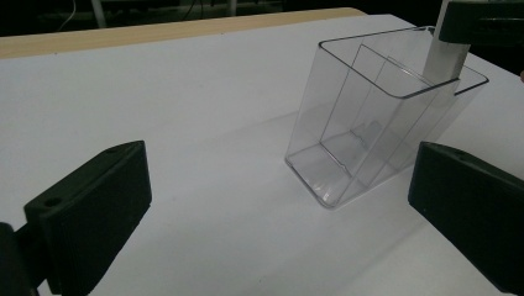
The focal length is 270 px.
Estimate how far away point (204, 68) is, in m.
0.308
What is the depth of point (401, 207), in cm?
21.1
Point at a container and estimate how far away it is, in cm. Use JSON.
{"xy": [376, 109], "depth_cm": 13.9}
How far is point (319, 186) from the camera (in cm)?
19.9
